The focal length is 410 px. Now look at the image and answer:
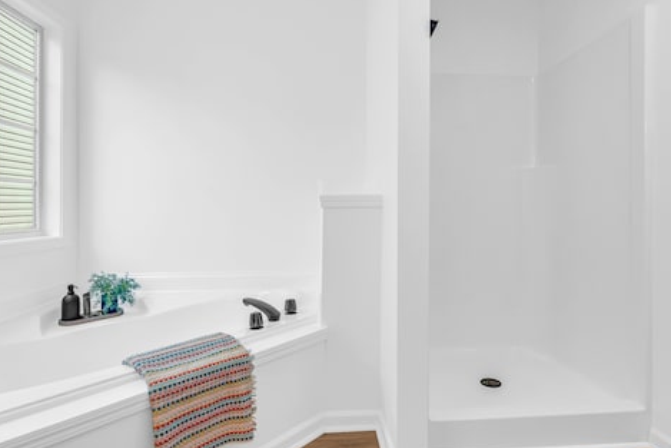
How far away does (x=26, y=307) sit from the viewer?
7.23 feet

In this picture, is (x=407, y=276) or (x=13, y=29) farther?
(x=13, y=29)

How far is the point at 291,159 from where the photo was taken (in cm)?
264

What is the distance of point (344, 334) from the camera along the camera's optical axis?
6.61 feet

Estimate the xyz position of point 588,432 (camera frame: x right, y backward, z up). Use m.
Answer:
(1.11, -1.78, -0.91)

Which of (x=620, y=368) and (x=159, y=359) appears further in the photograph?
(x=620, y=368)

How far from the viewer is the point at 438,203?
2.64 metres

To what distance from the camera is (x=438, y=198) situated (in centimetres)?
264

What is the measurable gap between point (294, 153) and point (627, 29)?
1.88 metres

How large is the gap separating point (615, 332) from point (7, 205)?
126 inches

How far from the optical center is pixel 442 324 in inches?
106

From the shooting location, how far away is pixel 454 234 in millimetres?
2658

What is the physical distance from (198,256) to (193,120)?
859 millimetres

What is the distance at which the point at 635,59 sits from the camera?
1.81 meters

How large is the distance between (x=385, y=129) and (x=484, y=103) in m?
1.13

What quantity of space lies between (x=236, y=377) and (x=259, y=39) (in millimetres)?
2020

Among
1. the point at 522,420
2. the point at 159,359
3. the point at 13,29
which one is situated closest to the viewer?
the point at 159,359

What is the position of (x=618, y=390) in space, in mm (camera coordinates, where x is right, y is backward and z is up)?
(1363, -1948, -794)

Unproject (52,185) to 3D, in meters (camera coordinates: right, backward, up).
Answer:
(-1.66, -2.47, 0.23)

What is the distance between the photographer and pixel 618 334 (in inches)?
78.1

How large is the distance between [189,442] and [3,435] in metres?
0.54

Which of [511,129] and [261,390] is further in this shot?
[511,129]

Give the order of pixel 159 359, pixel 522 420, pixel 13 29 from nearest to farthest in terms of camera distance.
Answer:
pixel 159 359, pixel 522 420, pixel 13 29
